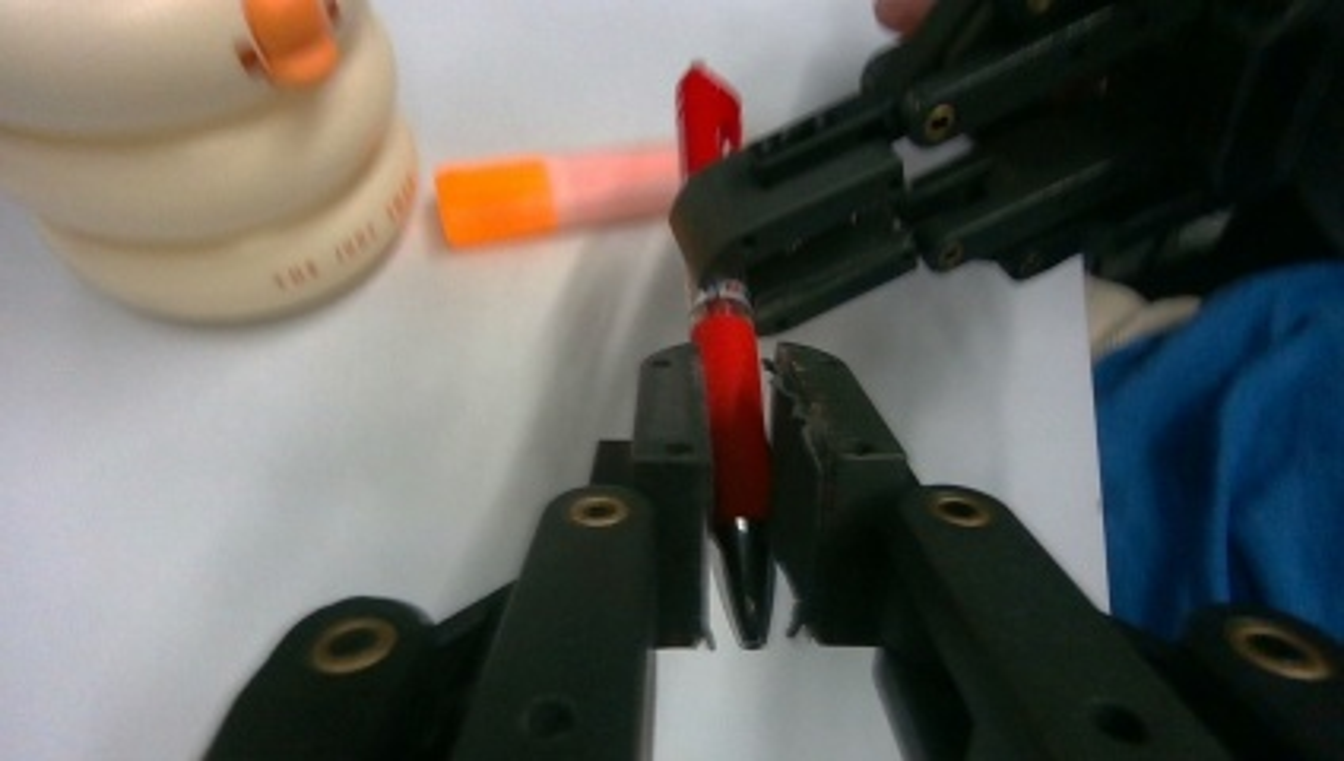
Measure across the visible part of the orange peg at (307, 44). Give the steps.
True span ≈ 1.7 cm
Edges: (255, 44), (337, 44)
Apparent span = 337 − 255 = 82 px
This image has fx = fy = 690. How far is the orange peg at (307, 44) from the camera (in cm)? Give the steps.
Distance from the camera = focal length × true span / apparent span = 690 × 1.7 / 82 = 14.3 cm
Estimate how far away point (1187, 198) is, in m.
0.137
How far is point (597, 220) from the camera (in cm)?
23.3
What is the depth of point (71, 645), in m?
0.154
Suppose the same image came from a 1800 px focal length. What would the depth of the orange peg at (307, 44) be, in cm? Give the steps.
Distance from the camera = focal length × true span / apparent span = 1800 × 1.7 / 82 = 37.3 cm
